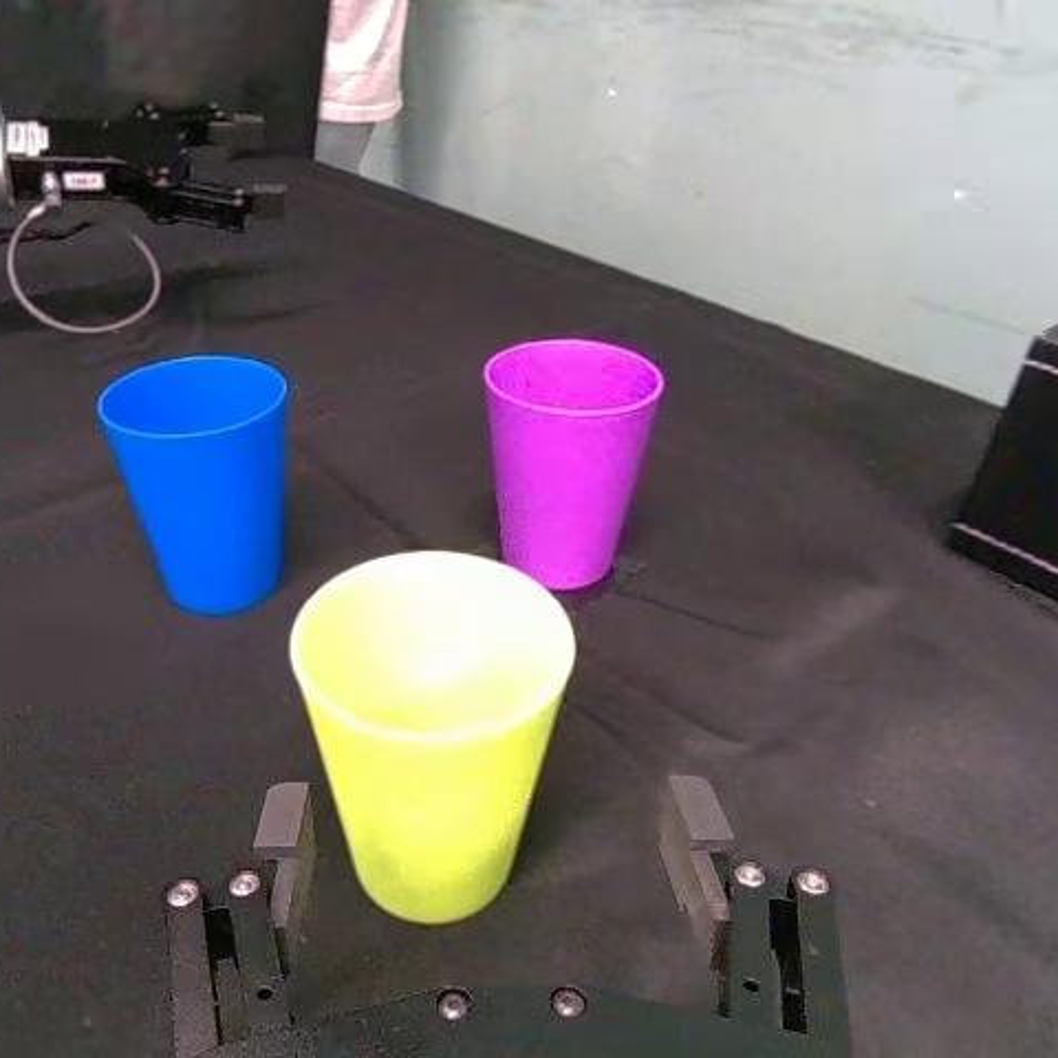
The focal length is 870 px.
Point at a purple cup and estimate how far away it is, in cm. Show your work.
Pixel: (580, 486)
Opposite edges: (492, 440), (636, 482)
Size in the image = √((636 − 492)² + (482 − 440)²) = 150 px
Real size ≈ 5.5 cm
Distance = focal length × real size ÷ size in the image = 870 × 5.5 ÷ 150 = 31.9 cm
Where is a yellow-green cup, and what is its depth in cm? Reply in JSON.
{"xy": [433, 655], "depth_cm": 22.7}
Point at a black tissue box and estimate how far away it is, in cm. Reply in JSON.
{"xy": [1045, 516], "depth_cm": 33.0}
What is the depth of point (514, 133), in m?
1.09
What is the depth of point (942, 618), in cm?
32.8
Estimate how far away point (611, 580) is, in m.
0.35
